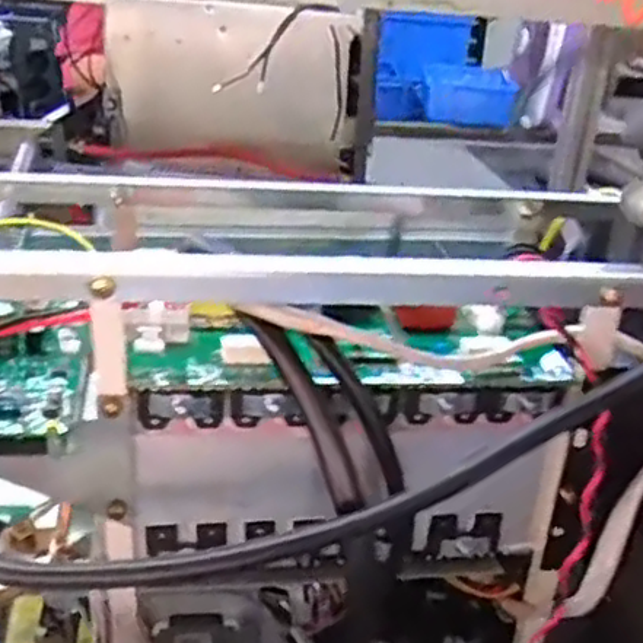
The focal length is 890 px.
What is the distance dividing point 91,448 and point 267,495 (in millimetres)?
86

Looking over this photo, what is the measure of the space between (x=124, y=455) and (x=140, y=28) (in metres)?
1.311

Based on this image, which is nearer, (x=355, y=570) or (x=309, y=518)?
(x=355, y=570)

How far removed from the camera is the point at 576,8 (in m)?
0.916

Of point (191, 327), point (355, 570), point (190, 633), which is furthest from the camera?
point (190, 633)

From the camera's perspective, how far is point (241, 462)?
42.7 cm

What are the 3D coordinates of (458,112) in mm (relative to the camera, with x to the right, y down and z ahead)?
(317, -471, 2078)

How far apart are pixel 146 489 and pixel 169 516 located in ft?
0.057

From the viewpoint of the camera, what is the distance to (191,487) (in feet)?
1.399

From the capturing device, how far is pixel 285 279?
1.246 feet

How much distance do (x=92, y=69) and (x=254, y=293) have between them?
4.593ft

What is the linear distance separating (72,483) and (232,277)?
122 millimetres

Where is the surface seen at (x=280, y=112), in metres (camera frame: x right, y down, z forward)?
(-0.066, -0.345, 1.541)

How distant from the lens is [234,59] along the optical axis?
1572 millimetres

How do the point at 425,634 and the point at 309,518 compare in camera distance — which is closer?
the point at 309,518

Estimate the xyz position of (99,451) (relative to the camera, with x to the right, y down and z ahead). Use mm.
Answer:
(-99, 59, 403)

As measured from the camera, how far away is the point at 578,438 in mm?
424

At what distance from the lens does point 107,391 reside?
382 mm

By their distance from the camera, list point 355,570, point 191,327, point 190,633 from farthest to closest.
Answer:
point 190,633, point 191,327, point 355,570

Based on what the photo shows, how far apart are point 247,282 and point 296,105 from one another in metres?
1.199

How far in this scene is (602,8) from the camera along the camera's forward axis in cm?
90.3

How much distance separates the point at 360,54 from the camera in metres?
1.450
